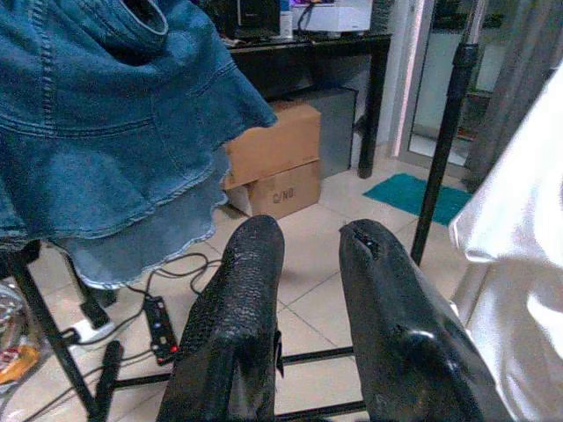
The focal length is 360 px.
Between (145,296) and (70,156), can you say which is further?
(145,296)

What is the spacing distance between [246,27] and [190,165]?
71.8cm

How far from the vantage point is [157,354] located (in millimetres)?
922

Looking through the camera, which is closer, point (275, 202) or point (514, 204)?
point (514, 204)

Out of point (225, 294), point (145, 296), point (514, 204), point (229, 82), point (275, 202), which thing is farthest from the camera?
point (275, 202)

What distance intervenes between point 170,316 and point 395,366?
1094 mm

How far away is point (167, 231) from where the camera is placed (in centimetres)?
55.3

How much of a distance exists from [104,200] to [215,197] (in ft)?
0.692

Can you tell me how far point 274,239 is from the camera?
0.260 feet

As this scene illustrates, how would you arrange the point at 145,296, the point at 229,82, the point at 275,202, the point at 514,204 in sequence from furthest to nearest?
the point at 275,202, the point at 145,296, the point at 229,82, the point at 514,204

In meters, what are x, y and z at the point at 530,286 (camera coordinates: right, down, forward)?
(0.236, 0.070, 0.342)

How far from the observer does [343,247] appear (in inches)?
3.69

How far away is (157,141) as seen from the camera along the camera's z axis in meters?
0.497

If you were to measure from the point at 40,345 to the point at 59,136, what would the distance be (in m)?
0.794

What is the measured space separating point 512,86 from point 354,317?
5.164 feet

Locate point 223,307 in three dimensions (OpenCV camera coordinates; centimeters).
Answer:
(-1.1, 1.6, 6.1)

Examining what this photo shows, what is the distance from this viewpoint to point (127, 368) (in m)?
0.916

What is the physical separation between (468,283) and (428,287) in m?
0.404

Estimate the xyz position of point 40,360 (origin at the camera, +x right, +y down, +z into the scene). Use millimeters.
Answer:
(-636, 384, 928)

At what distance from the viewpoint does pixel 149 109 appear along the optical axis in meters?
0.466

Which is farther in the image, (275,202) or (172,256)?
(275,202)

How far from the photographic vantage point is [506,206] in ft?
1.197

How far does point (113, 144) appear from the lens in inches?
17.59
